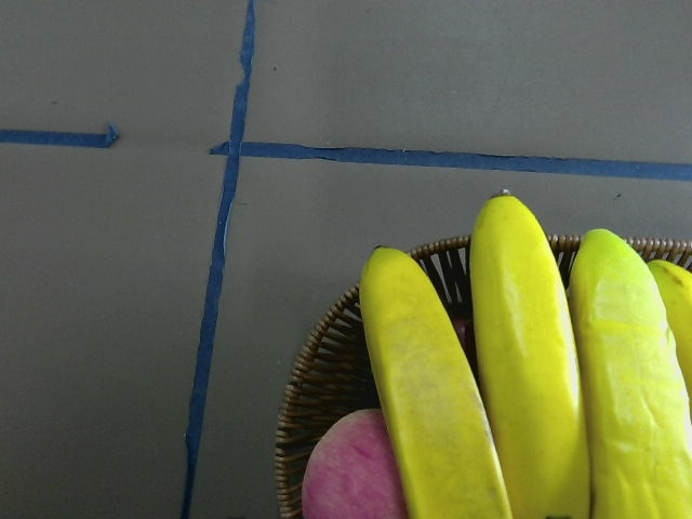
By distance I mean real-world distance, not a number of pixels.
**Question:** Estimate the distance that separates the spot at pixel 294,70 and the spot at pixel 329,101.
**Answer:** Approximately 33 mm.

**Question:** What depth does the camera see the spot at pixel 128,465 at?
**Answer:** Approximately 320 mm.

**Question:** Where along the depth axis is the spot at pixel 294,70, counting from the camera?
**Answer:** Approximately 339 mm.

